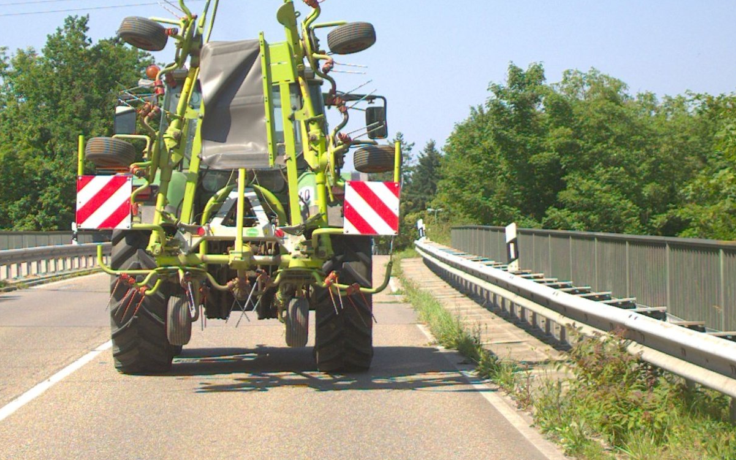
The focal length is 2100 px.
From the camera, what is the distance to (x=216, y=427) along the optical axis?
13.6m

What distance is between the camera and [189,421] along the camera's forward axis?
552 inches

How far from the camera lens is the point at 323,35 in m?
16.8

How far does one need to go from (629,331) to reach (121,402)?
3.80 meters

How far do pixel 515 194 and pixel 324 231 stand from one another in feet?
149

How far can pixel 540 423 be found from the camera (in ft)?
46.4

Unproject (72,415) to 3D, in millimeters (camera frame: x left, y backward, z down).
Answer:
(2031, -14379, 1270)

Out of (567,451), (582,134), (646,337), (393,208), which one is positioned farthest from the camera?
(582,134)

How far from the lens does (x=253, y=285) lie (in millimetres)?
16503

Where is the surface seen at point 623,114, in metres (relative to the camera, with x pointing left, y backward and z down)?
(-7.29, -60.35, -3.28)

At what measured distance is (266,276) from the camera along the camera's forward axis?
1818 centimetres

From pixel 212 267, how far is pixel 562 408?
12.7 ft

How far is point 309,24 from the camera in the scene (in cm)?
1625

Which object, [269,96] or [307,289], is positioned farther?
[307,289]

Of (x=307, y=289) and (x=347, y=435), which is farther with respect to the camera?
(x=307, y=289)

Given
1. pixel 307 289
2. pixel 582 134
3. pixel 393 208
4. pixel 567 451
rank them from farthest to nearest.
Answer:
pixel 582 134, pixel 307 289, pixel 393 208, pixel 567 451

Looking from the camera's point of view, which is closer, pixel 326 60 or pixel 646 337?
pixel 646 337

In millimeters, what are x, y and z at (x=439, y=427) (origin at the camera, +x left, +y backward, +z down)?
(-466, -13774, 1288)

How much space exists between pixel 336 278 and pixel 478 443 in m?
3.59

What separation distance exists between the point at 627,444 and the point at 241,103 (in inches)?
195

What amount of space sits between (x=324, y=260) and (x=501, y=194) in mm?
45927

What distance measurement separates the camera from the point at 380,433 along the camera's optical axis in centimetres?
1339

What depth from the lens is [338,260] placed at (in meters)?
16.4
